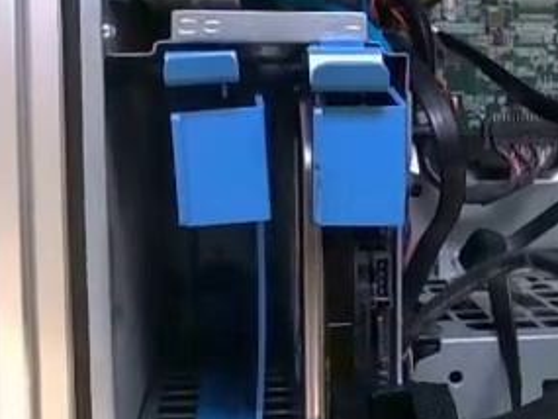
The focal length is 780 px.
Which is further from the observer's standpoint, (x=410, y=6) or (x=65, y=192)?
(x=65, y=192)

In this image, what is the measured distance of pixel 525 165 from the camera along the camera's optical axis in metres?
0.312

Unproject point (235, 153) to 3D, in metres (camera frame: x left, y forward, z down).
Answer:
(0.010, 0.176, -0.013)

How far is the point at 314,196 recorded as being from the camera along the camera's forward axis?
172 millimetres

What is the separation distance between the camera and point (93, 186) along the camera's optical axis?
165mm

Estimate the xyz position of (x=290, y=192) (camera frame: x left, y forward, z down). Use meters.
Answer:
(-0.003, 0.188, -0.004)

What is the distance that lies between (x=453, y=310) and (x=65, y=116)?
0.178m

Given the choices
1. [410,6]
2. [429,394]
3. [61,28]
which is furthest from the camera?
[61,28]

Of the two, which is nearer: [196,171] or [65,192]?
[196,171]

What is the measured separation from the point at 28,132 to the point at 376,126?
0.203 metres

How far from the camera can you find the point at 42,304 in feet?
1.101

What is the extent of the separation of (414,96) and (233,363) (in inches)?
5.01

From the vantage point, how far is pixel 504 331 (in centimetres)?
24.4

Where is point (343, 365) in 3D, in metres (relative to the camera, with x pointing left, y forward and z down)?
(-0.015, 0.181, 0.036)

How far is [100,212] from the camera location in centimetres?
16.6

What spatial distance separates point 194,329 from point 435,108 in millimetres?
156

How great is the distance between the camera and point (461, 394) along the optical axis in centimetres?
24.7

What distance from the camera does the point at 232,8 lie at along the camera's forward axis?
0.232 m

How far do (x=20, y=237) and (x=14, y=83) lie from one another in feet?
0.212

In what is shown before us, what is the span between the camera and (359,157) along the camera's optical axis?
0.168 m

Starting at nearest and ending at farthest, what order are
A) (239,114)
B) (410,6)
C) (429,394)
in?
(429,394)
(239,114)
(410,6)

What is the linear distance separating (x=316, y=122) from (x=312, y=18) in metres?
0.025

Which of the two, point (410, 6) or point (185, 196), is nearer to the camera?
point (185, 196)
